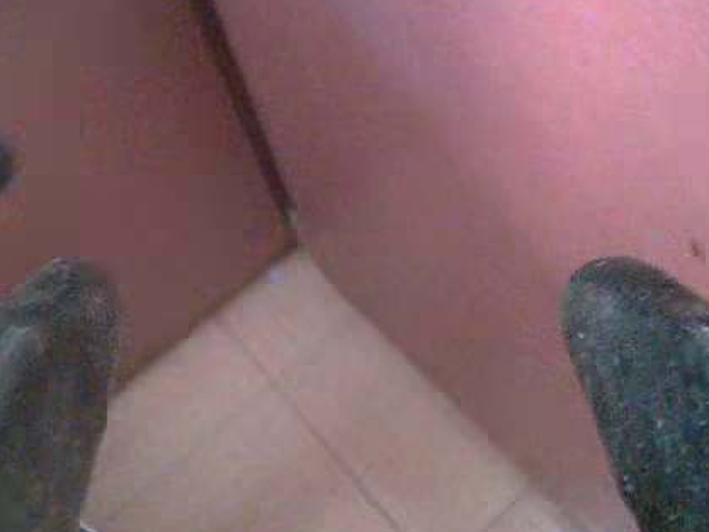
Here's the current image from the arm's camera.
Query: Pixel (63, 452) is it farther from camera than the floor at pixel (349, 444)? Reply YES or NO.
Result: NO.
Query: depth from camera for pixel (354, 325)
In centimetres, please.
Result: 92.9
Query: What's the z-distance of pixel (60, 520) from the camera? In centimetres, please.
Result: 7.3
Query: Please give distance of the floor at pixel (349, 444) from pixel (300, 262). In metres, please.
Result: 0.274
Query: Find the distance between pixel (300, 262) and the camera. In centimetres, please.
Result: 99.2
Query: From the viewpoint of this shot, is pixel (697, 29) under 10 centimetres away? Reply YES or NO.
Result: NO.
